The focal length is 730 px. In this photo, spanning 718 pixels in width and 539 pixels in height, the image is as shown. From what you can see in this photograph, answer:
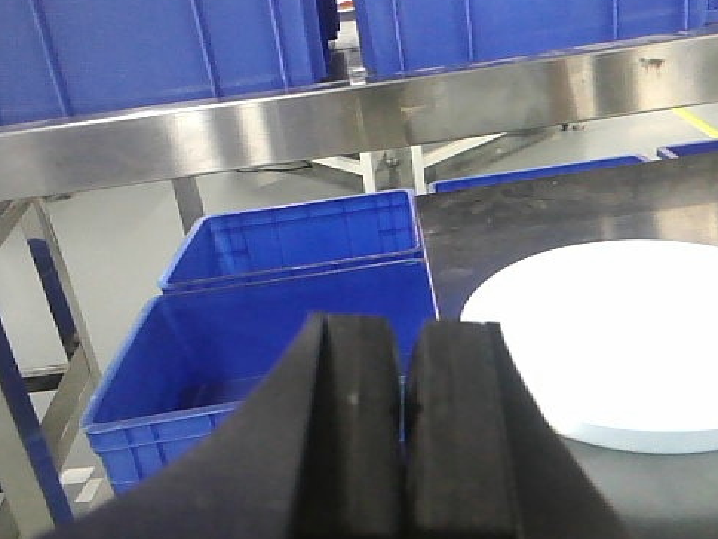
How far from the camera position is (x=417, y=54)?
0.656 m

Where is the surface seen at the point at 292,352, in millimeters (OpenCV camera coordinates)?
(-9, 11, 103)

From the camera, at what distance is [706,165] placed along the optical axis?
60.1 cm

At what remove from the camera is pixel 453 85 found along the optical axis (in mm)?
604

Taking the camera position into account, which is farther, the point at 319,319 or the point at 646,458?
the point at 646,458

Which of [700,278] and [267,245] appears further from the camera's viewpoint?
[267,245]

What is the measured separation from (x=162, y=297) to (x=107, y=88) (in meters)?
0.509

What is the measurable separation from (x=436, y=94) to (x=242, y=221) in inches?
34.73

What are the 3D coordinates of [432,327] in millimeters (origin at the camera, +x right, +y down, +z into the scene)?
(11, 9, 110)

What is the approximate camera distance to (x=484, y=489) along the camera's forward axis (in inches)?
3.12

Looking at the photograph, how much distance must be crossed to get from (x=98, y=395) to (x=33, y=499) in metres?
0.138

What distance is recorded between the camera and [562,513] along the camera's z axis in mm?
75

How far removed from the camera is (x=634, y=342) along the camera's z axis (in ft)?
1.268

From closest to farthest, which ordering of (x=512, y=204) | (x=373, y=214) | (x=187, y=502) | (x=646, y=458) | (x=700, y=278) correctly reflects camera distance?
(x=187, y=502) < (x=646, y=458) < (x=700, y=278) < (x=512, y=204) < (x=373, y=214)

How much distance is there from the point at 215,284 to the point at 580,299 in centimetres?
80.9

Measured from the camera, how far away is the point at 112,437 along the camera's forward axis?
85.6 cm

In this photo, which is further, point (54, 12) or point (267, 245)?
point (267, 245)

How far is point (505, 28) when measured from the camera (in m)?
0.648

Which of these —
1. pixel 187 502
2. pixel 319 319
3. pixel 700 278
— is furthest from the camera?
pixel 700 278

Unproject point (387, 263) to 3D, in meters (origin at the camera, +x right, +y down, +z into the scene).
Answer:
(0.044, -0.009, 1.130)

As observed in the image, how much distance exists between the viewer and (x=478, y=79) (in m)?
0.602

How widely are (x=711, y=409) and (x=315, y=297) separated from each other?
86.7 cm

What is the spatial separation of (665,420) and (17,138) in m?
0.551
